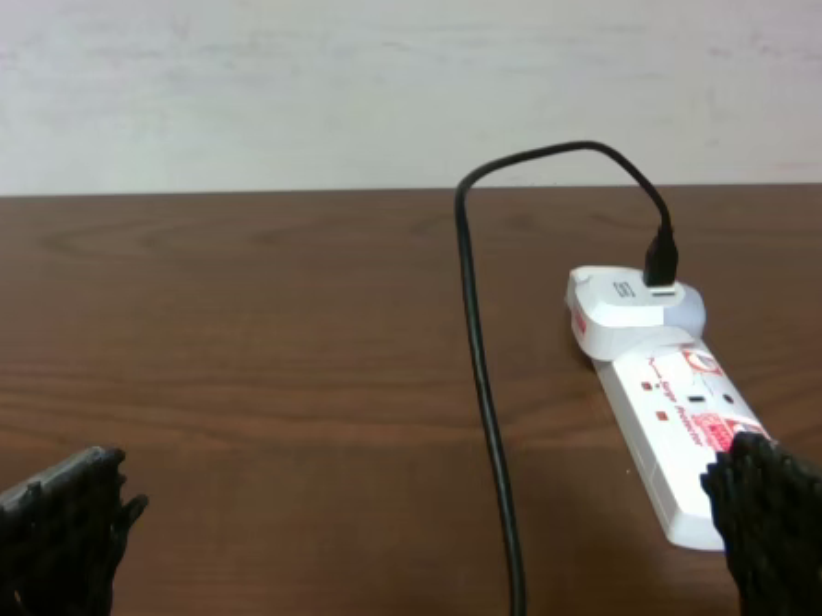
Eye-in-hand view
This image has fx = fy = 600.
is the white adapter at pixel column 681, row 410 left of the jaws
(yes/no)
no
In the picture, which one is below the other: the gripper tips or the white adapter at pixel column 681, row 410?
The gripper tips appear below the white adapter at pixel column 681, row 410 in the picture.
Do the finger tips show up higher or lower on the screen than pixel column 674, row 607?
In the image, the finger tips appear higher than pixel column 674, row 607.
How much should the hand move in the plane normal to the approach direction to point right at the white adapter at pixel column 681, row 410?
The gripper should go 0.139 metres to the right and 0.113 metres down.
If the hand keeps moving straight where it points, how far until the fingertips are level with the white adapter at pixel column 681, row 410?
0.176 metres or so.
